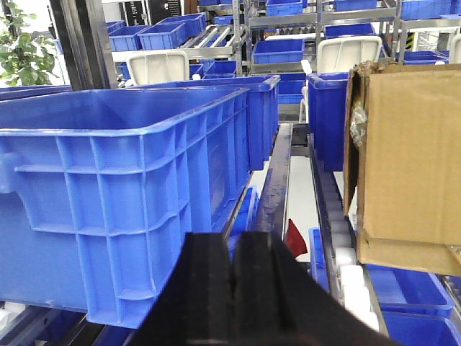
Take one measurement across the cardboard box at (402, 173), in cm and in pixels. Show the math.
Actual size ≈ 19.4 cm
Edge pixels: (402, 66), (402, 267)
Size in the image = 267 - 66 = 201 px
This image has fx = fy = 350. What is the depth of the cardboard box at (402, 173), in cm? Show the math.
Depth = focal length * actual size / size in the image = 350 * 19.4 / 201 = 33.8 cm
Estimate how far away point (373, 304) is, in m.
0.324
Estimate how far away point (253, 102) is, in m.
0.638
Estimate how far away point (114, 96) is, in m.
0.670
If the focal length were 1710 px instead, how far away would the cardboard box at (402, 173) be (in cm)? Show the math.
Depth = focal length * actual size / size in the image = 1710 * 19.4 / 201 = 165.0 cm
